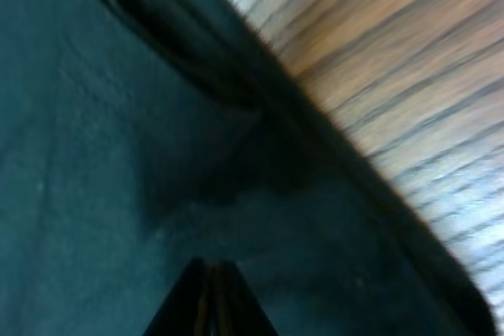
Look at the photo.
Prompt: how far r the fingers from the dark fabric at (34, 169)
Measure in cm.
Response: 6.9 cm

